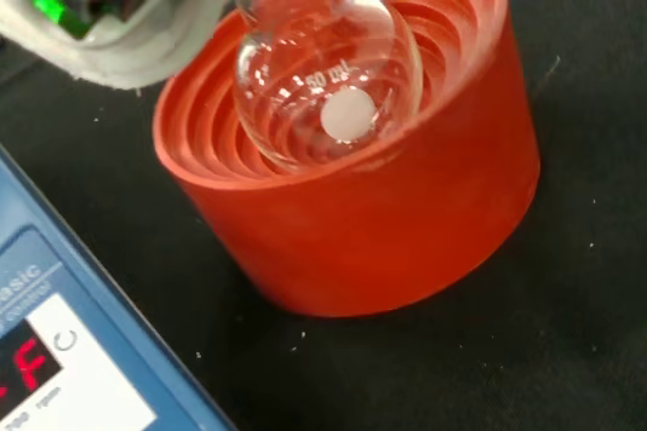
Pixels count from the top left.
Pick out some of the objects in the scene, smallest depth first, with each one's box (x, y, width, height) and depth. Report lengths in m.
red rubber flask stand: [153, 0, 386, 317]; 0.169 m
clear glass flask: [234, 0, 189, 172]; 0.177 m

